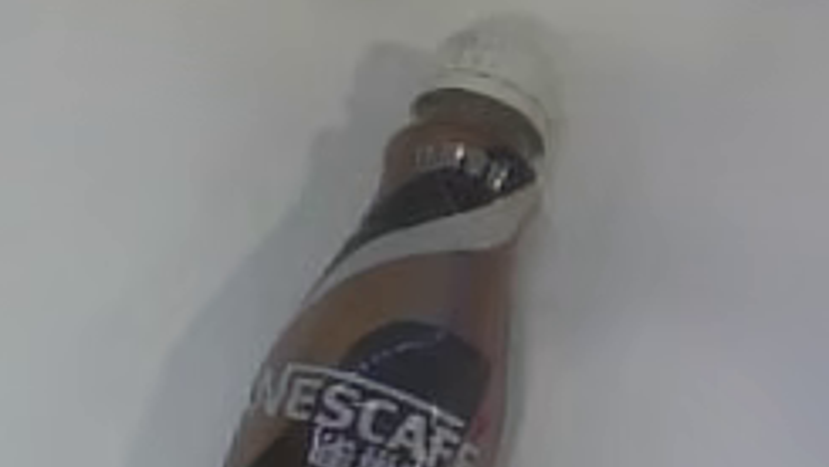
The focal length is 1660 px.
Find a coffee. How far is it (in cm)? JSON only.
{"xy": [367, 461], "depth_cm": 34.7}
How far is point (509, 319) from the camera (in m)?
0.419
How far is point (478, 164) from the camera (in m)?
0.380
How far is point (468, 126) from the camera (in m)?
0.383
